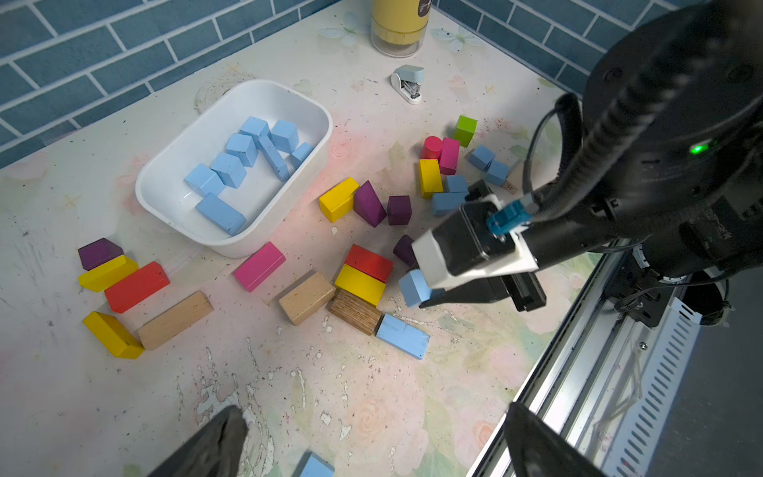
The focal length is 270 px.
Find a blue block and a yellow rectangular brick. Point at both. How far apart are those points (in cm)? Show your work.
Blue block: at (396, 333), depth: about 31.6 cm
Yellow rectangular brick: at (107, 328), depth: about 28.8 cm
Offset across the image: about 31.4 cm
Depth offset = 31.6 - 28.8 = 2.8 cm
Straight-line distance = sqrt(offset across the image^2 + depth offset^2) = sqrt(31.4^2 + 2.8^2) = 31.5 cm
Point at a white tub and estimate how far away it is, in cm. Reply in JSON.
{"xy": [268, 106], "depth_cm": 41.2}
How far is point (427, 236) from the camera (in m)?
0.161
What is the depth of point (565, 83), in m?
0.600
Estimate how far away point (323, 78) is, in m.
0.497
